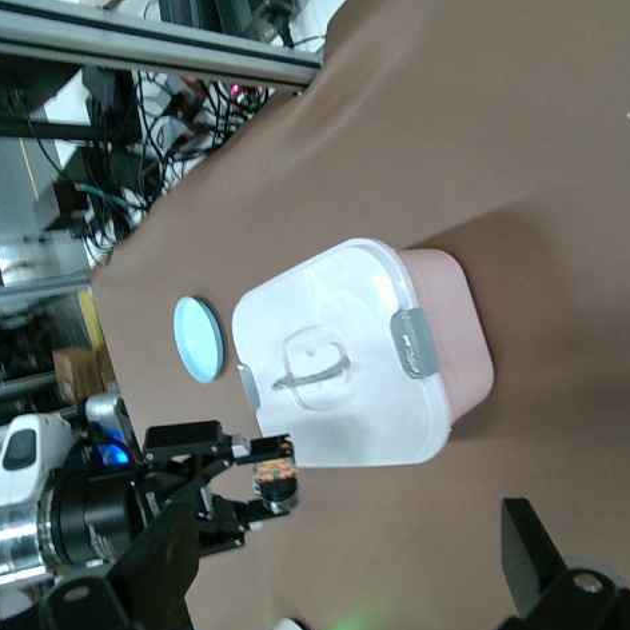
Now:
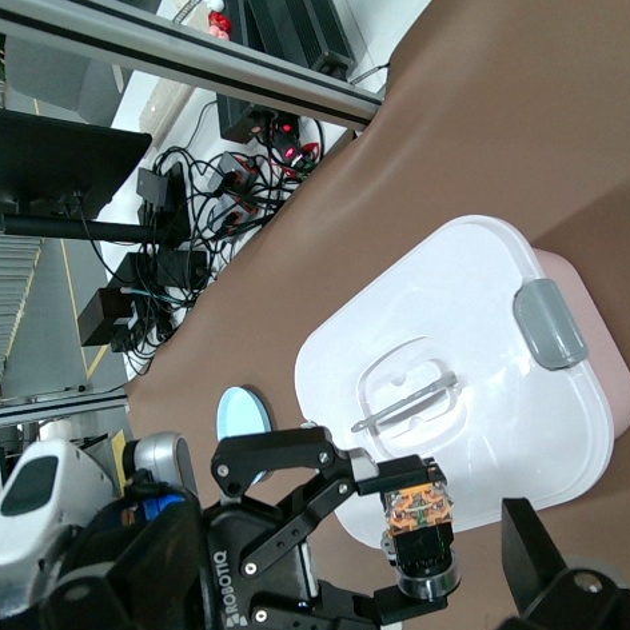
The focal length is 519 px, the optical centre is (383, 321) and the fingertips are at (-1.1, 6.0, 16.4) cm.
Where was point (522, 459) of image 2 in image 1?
[388, 431]
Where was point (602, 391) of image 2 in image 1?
[446, 395]
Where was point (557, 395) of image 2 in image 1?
[413, 395]
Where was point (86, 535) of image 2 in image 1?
[64, 476]
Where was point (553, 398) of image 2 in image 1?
[411, 396]
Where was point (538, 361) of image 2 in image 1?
[404, 368]
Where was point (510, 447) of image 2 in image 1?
[381, 420]
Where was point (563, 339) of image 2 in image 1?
[422, 358]
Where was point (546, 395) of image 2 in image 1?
[407, 393]
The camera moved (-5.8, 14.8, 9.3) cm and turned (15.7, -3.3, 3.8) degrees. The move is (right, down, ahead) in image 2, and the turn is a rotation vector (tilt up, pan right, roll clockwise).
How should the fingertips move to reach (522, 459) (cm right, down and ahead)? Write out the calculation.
In image 1: (388, 431)
Lens distortion: small
Without the rotation = (388, 431) rotated by (-15.7, 3.3, -3.8) degrees = (433, 592)
Disparity in y = 592 − 459 = 133 px
Pixels from centre = 592 − 321 = 271 px
Depth = (focal length × move down − pixels from centre × move ahead) ÷ disparity = (519 × 14.8 − 271 × 9.3) ÷ 133 = (7681.2 − 2520.3) ÷ 133 = 5160.9 ÷ 133 = 38.8 cm
Right of the camera = (x − centre x) × depth ÷ focal length = (522 − 383) × 38.8 ÷ 519 = 10.4 cm
Down from the camera = (y − centre y) × depth ÷ focal length = (459 − 321) × 38.8 ÷ 519 = 10.3 cm
From the fingertips = (right, down, depth) − fingertips = (10.4, 10.3, 38.8) − (-1.1, 6.0, 16.4) = (11.5, 4.3, 22.4) cm
Between the fingers? no
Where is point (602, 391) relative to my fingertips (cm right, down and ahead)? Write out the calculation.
In image 1: (446, 395)
Lens distortion: small
Without the rotation = (446, 395) rotated by (-15.7, 3.3, -3.8) degrees = (493, 545)
Disparity in y = 545 − 391 = 154 px
Pixels from centre = 545 − 321 = 224 px
Depth = (focal length × move down − pixels from centre × move ahead) ÷ disparity = (519 × 14.8 − 224 × 9.3) ÷ 154 = (7681.2 − 2083.2) ÷ 154 = 5598 ÷ 154 = 36.4 cm
Right of the camera ≈ 15.5 cm
Down from the camera ≈ 5.0 cm
From the fingertips = (right, down, depth) − fingertips = (15.5, 5.0, 36.4) − (-1.1, 6.0, 16.4) = (16.6, -1.0, 20.0) cm
Between the fingers? no
